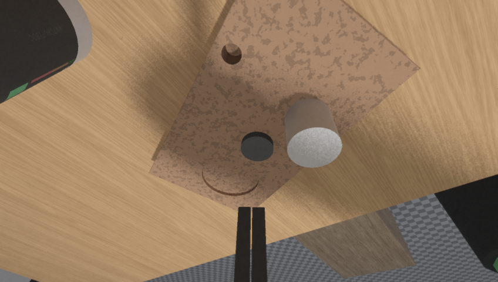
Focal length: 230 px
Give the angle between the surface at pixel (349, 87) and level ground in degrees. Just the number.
0
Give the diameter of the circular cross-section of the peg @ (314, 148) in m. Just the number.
0.032
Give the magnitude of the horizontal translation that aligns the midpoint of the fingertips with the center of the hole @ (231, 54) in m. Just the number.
0.069
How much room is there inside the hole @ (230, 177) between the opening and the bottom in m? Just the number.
0.003
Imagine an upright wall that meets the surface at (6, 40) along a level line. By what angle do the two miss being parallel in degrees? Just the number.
0
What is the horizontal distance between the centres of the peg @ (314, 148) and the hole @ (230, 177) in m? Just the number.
0.091
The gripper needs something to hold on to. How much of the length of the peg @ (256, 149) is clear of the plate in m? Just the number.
0.006
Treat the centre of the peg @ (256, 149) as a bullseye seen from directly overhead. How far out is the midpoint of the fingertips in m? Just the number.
0.004
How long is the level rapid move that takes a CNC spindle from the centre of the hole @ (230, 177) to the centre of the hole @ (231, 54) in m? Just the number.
0.113
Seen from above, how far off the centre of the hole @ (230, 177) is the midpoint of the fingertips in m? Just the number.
0.052
